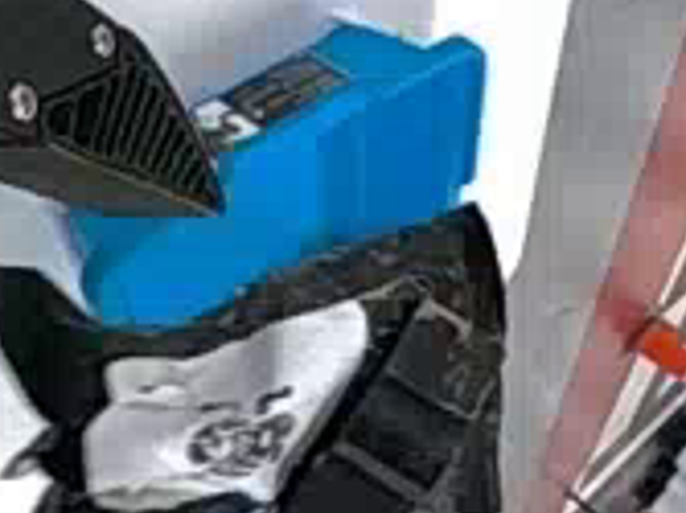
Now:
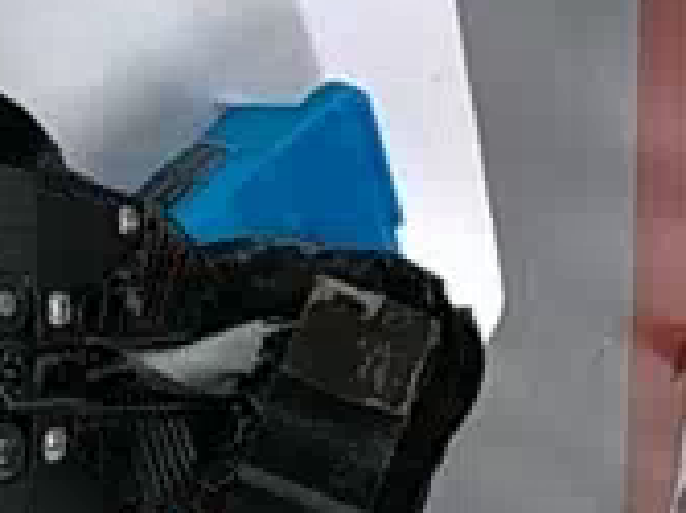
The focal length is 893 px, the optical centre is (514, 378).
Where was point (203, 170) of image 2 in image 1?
[311, 90]
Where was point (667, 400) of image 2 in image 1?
[609, 372]
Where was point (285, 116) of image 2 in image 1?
[401, 54]
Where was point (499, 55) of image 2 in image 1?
out of view
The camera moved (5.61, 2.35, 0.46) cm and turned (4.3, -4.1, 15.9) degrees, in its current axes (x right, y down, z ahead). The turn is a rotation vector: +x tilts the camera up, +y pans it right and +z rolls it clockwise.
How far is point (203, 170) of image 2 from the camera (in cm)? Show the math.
Match in image 1: (311, 90)
Lens distortion: small
With the camera's turn undone = (311, 90) rotated by (-4.3, 4.1, -15.9) degrees = (320, 221)
Shift in x = 320 - 203 = 117 px
Pixels from centre = 320 - 514 = -194 px
Depth = (focal length * move right - pixels from centre * move ahead) / shift = (893 * 5.61 - (-194) * 0.46) / 117 = (5009.73 - (-89.24)) / 117 = 5098.97 / 117 = 43.6 cm
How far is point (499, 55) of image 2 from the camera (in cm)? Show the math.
Match in image 1: out of view, so can't triangulate
Depth by eye ~ 220.6 cm
